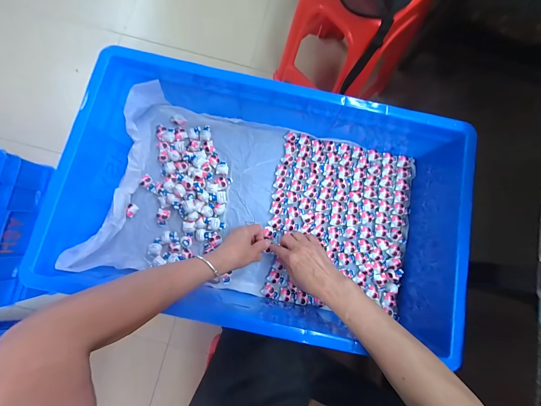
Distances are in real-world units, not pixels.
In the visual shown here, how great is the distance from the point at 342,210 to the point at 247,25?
3.961 ft

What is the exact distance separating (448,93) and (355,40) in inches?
16.30

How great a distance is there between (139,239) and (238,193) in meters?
0.225

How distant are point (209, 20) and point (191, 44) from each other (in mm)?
152

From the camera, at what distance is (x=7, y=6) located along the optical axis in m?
1.339

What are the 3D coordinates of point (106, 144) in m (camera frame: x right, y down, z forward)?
(-0.301, -0.107, 0.439)

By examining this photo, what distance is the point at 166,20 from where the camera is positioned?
1.291 meters

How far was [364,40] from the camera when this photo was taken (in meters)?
0.678

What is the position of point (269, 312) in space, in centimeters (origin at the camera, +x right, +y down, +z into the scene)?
(-0.2, 20.1, 43.9)

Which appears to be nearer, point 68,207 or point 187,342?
point 68,207

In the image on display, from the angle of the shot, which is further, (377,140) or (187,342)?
(187,342)

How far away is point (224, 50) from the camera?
126.1 cm

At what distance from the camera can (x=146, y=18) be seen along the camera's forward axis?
1305 mm

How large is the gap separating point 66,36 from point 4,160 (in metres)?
1.552

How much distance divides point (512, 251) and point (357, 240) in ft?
1.584

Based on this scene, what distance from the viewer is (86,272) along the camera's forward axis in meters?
0.399

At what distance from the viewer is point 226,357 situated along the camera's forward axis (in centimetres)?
44.3

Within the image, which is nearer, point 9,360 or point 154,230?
point 9,360

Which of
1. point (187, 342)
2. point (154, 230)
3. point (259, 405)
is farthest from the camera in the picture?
point (187, 342)

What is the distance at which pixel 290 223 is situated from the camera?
1.615 feet

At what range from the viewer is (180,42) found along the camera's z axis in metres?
1.295

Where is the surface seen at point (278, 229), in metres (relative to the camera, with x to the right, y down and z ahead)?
(0.017, 0.056, 0.497)

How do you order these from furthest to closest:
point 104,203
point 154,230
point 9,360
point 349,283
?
1. point 154,230
2. point 104,203
3. point 349,283
4. point 9,360
